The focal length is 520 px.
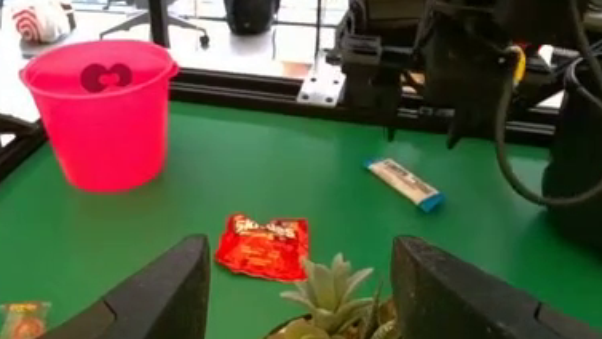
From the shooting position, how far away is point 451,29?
43.6 cm

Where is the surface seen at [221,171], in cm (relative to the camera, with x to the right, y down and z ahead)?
(-8.7, 0.3, 55.1)

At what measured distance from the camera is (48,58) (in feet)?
1.681

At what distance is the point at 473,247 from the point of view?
480 millimetres

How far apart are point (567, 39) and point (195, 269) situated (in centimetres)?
36.7

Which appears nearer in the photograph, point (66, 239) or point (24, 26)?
point (66, 239)

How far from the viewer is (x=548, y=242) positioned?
0.491 m

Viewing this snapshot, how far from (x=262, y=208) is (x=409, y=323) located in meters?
0.414

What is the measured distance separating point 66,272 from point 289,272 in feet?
0.618

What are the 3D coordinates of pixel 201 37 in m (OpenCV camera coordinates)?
(-0.606, -0.801, 3.096)

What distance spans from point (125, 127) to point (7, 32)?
10.939 feet

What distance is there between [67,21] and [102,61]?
2.996 metres

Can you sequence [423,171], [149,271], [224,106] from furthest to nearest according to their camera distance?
1. [224,106]
2. [423,171]
3. [149,271]

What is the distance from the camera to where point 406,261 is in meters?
0.097

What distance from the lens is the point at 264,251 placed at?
440 mm

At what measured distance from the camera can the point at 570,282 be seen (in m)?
0.450

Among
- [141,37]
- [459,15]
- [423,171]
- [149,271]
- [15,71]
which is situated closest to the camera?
[149,271]

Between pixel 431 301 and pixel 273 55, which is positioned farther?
pixel 273 55

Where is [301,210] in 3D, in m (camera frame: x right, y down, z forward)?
(-0.002, 0.040, 0.507)

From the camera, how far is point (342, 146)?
0.608 meters

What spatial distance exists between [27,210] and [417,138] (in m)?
0.437

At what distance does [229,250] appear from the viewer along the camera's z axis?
442mm

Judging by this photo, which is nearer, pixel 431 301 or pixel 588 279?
pixel 431 301
